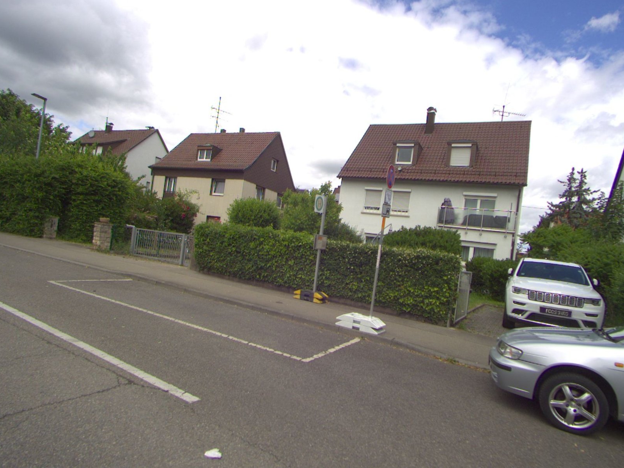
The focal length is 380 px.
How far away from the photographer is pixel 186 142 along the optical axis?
36.3 metres

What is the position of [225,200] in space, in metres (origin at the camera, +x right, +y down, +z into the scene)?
(-6.72, -2.50, 29.85)

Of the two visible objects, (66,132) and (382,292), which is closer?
(382,292)

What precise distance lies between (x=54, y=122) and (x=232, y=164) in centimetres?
1264

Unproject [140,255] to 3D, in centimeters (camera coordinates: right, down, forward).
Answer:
(-703, 86, 1570)

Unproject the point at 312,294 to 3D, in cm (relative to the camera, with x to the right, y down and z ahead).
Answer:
(0, 141, 925)

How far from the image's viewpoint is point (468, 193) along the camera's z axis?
22237mm

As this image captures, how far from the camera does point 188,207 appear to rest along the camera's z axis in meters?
27.9

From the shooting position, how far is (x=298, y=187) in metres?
40.3

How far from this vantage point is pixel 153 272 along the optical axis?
11.0m

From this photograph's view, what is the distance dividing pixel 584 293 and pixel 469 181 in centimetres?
1472

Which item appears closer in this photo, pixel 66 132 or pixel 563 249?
pixel 563 249

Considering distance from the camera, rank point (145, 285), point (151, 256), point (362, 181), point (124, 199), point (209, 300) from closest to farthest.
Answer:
point (209, 300)
point (145, 285)
point (151, 256)
point (124, 199)
point (362, 181)

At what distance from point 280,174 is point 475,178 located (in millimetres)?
16904

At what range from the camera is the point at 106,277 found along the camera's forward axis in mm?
9728

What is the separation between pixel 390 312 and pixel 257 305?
3.07 metres

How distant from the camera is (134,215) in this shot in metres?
20.9

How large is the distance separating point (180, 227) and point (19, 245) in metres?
13.5

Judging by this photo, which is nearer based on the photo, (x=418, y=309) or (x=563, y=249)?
(x=418, y=309)

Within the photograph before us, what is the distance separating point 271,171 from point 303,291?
24121 millimetres

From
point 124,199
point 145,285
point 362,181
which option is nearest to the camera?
point 145,285

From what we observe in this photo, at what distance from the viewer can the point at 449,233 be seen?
17386mm

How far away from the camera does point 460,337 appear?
743 cm
